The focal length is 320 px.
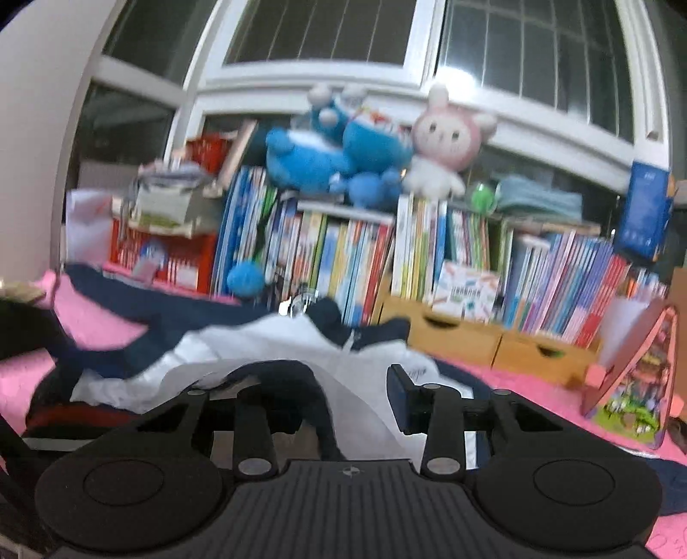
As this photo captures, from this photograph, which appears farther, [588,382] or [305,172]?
[305,172]

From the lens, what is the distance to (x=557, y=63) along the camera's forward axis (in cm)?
61.3

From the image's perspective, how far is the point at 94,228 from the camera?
0.624m

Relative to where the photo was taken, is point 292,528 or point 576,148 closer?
point 292,528

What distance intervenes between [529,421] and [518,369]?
558 mm

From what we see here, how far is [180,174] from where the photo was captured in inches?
22.61

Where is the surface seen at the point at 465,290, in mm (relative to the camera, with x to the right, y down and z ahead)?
(212, -13, 571)

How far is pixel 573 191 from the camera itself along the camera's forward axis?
63.4cm

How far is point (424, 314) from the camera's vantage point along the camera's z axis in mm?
589

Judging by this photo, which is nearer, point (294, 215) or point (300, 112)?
point (294, 215)

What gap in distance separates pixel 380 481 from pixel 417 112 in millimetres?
797

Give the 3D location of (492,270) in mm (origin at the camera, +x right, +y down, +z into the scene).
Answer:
(289, -56, 611)

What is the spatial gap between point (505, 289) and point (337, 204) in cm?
37.6

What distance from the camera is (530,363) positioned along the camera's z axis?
0.545 m

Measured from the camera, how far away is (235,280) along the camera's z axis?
23.63 inches

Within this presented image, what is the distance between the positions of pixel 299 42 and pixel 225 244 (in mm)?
633

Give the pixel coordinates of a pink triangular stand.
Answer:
[631, 374]

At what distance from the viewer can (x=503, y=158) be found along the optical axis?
2.172 feet

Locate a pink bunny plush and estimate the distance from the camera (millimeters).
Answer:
(447, 142), 604 millimeters
